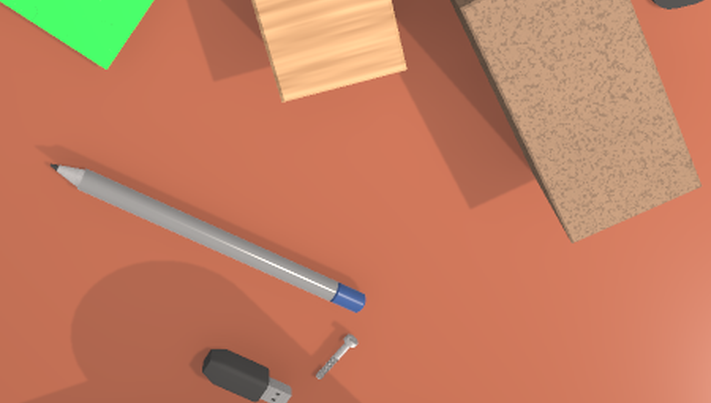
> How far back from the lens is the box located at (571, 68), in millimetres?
278mm
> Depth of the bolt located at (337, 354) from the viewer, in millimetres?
383mm
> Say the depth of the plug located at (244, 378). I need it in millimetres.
374mm
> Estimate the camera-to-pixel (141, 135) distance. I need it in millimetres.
332mm
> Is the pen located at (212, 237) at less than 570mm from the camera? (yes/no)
yes
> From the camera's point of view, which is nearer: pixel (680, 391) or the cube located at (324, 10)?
the cube located at (324, 10)
